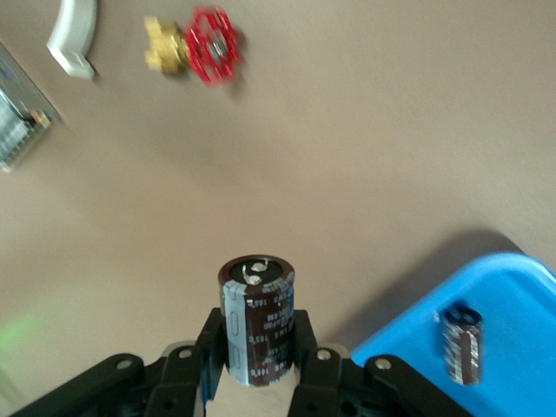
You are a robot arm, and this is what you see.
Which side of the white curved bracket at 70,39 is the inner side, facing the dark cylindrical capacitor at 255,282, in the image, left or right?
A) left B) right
B
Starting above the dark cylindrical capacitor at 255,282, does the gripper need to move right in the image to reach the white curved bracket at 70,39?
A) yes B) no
B
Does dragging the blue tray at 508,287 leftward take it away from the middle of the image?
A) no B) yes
A
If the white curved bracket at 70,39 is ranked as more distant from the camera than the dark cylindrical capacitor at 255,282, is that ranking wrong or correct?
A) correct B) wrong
A
